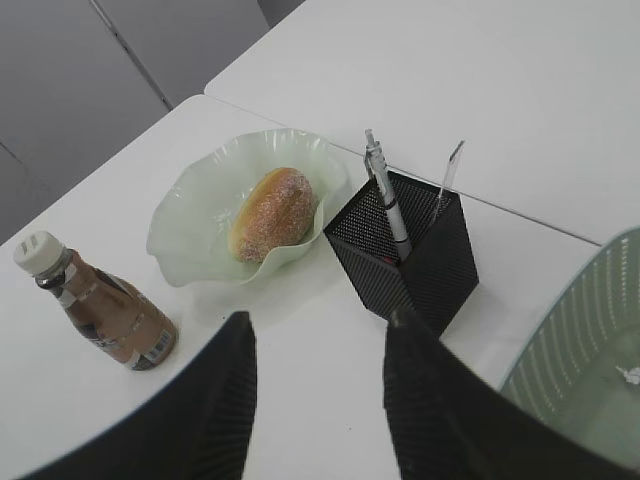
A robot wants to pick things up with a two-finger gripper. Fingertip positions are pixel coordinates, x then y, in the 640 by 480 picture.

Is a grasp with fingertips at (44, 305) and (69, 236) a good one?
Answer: Yes

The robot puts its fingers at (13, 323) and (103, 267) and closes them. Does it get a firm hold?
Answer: No

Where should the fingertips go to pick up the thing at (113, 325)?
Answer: [[15, 298], [101, 248]]

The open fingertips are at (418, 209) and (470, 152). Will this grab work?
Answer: No

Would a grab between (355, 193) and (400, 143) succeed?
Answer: Yes

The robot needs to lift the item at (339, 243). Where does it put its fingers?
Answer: [[334, 258], [409, 175]]

